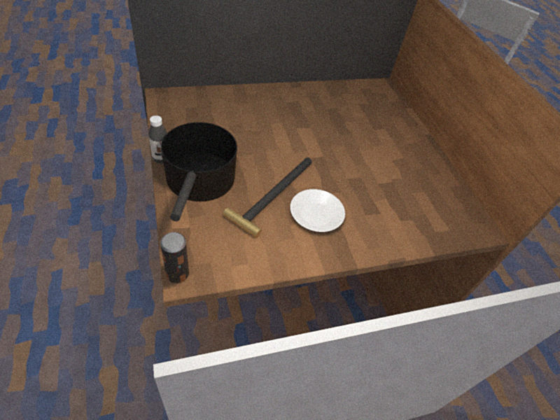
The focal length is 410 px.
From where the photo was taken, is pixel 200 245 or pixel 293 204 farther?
pixel 293 204

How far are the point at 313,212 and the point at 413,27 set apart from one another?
826 mm

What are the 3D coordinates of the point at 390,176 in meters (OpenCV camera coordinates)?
(0.341, -0.103, 1.270)

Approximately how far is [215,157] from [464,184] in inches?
30.58

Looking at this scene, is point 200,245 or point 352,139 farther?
point 352,139

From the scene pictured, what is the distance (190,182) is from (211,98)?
21.01 inches

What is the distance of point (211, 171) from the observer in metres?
1.037

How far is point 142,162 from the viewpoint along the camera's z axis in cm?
235.4

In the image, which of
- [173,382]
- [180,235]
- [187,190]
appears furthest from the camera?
[187,190]

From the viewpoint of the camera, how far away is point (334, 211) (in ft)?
3.734

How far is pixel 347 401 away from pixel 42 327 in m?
1.308

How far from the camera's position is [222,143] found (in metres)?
1.186

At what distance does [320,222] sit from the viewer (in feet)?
3.654

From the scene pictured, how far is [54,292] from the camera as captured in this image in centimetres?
179.1

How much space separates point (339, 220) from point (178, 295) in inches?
18.07

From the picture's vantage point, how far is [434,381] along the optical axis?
1167 mm

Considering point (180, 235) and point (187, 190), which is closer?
point (180, 235)

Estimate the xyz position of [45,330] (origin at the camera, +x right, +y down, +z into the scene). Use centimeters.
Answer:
(-96.3, 49.2, 168.1)

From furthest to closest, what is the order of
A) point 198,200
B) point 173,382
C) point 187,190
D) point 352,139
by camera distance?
point 352,139
point 198,200
point 187,190
point 173,382

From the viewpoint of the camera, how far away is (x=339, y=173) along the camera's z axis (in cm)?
125.1

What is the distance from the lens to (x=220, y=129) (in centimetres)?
115.3

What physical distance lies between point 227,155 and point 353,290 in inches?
42.29

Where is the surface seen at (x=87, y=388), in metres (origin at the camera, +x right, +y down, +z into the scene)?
(-0.733, 0.680, 1.558)
